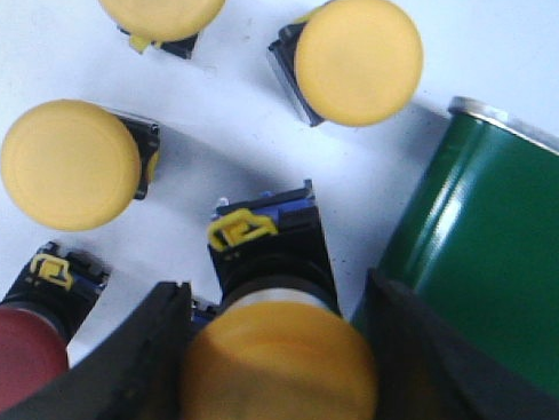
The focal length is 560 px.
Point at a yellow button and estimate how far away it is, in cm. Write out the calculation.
Pixel: (71, 159)
Edge pixels: (70, 101), (70, 230)
Size in the image = 230 - 101 = 129 px
True size: about 3.7 cm
Depth = focal length * true size / size in the image = 560 * 3.7 / 129 = 16.1 cm
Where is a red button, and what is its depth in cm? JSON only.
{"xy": [2, 353], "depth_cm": 16.8}
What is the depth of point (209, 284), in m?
0.250
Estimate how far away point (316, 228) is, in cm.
14.5
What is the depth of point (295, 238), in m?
0.145
